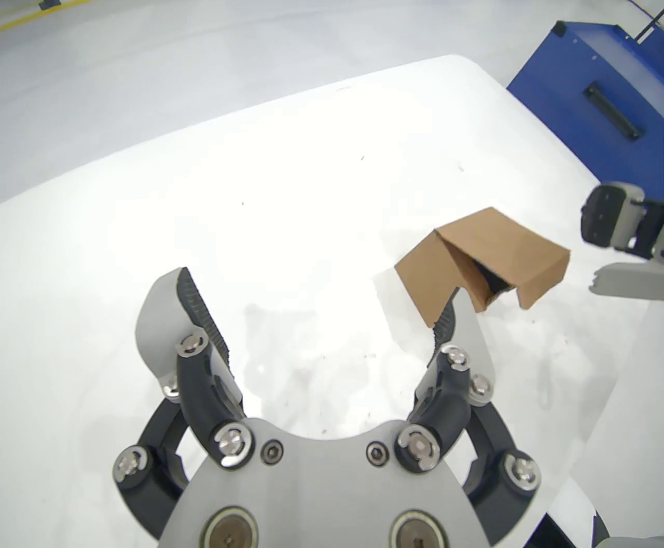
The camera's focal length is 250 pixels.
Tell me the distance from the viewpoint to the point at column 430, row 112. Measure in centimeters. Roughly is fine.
41 cm
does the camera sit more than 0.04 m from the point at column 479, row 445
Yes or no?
yes
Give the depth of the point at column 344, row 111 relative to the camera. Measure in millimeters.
366 mm
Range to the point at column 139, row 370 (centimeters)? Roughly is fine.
20 cm
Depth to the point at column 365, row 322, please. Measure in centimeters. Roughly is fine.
26 cm
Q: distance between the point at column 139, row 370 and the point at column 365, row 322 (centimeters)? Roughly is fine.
21 cm
